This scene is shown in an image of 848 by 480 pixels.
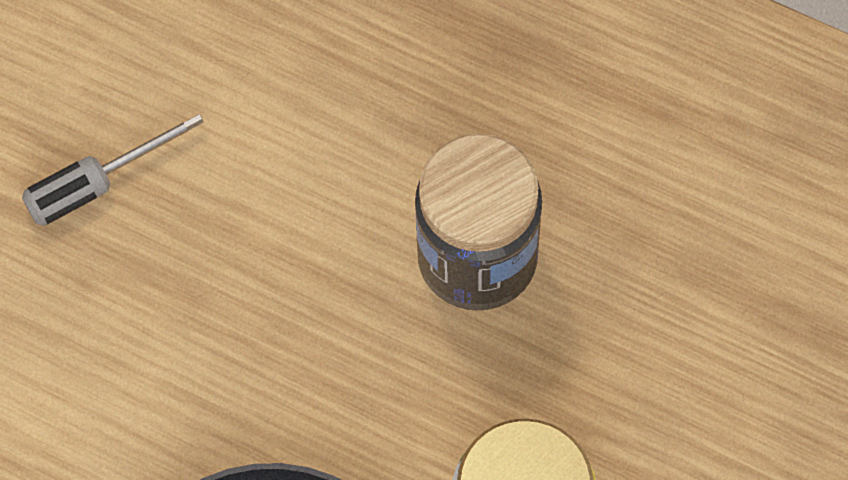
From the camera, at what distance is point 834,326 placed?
51.09 inches

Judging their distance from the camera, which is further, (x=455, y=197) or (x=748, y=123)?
(x=748, y=123)

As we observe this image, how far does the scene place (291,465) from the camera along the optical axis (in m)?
1.24

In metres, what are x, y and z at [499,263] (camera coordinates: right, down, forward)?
(0.038, 0.012, 1.236)

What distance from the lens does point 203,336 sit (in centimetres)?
130.1

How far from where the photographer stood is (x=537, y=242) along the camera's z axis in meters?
1.26

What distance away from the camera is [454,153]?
122.7cm

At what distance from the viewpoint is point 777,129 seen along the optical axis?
1339 millimetres

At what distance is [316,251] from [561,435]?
0.712 feet

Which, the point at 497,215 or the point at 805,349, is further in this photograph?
the point at 805,349

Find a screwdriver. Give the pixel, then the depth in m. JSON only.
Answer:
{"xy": [87, 179], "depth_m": 1.310}

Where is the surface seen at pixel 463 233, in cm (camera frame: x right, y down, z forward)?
(2.0, -0.3, 121.2)

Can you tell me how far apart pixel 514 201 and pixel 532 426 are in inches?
4.77

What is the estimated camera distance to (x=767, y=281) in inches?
51.47

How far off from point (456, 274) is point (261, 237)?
0.13 metres

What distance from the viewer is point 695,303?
1304 mm

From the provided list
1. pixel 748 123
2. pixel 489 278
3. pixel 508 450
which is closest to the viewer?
pixel 508 450

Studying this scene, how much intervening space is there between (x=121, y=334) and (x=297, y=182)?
12.6 centimetres
